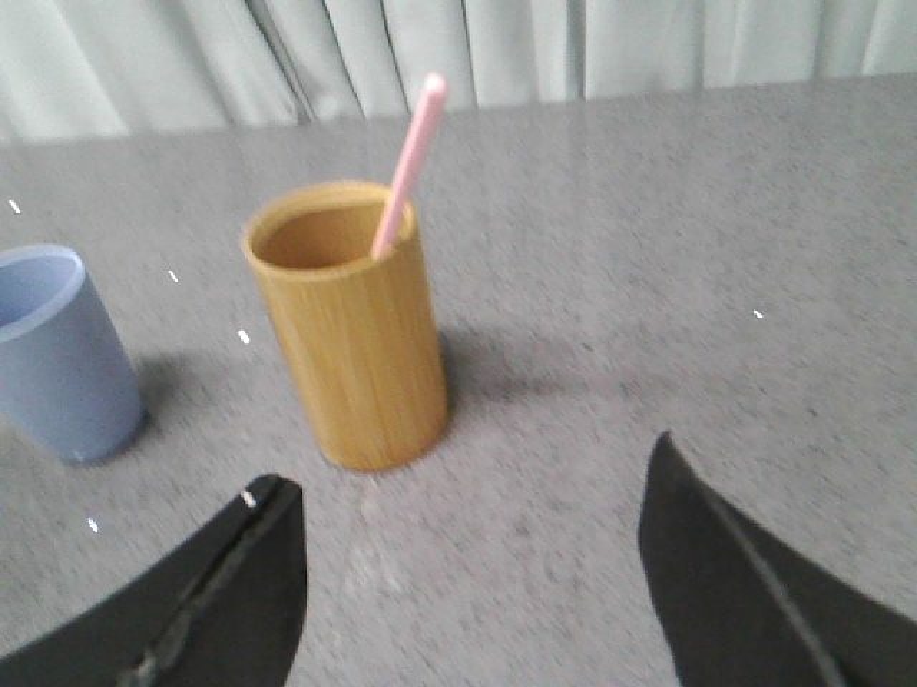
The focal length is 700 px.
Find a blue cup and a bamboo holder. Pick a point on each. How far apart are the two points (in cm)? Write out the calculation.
Blue cup: pixel (59, 351), depth: about 36.1 cm
Bamboo holder: pixel (351, 324), depth: about 31.7 cm
Difference across the image: about 15.5 cm
Depth difference = 36.1 - 31.7 = 4.4 cm
Straight-line distance = sqrt(difference across the image^2 + depth difference^2) = sqrt(15.5^2 + 4.4^2) = 16.1 cm
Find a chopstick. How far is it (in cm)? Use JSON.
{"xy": [406, 165], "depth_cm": 27.6}
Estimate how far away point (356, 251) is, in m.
0.37
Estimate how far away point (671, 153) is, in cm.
60.8
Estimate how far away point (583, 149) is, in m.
0.63
